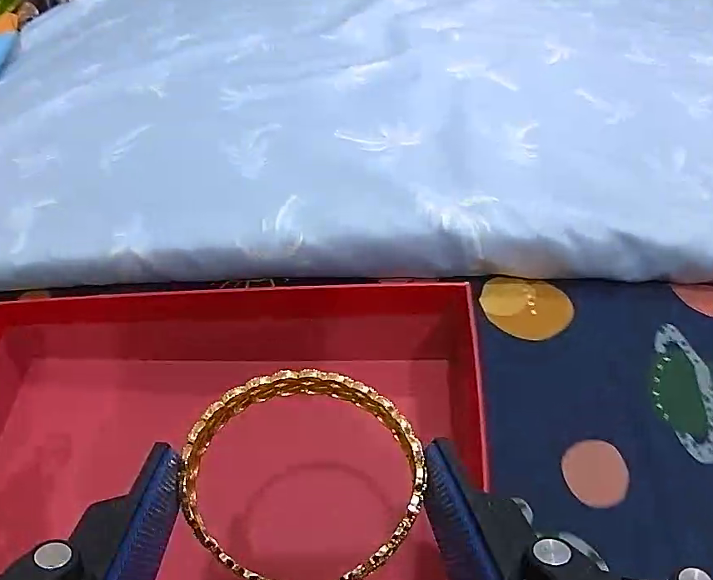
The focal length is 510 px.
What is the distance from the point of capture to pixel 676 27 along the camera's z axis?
16.71 inches

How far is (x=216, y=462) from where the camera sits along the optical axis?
0.671ft

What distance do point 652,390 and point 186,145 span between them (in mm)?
297

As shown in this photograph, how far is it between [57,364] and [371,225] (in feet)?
0.592

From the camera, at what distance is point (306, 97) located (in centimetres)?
33.0

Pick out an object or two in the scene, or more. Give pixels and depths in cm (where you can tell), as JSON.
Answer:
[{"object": "red tray", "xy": [472, 400], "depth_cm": 17.0}, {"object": "gold bangle", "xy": [304, 483]}, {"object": "spotted sheet", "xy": [675, 500], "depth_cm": 17.2}]

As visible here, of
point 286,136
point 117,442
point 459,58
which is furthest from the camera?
point 459,58

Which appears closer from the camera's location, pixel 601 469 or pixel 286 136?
pixel 601 469

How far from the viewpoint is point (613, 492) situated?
17.9cm

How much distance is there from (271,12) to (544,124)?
320mm

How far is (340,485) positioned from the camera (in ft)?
0.634

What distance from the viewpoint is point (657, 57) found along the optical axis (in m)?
0.366

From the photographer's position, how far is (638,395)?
0.676ft

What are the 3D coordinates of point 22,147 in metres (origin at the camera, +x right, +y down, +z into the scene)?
(-0.268, -0.122, 0.347)

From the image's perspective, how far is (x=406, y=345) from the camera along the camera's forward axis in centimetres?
22.0

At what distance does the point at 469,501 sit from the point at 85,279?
0.245 meters

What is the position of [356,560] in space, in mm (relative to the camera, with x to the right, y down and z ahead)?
(2, 99, 173)

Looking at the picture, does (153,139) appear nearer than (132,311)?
No
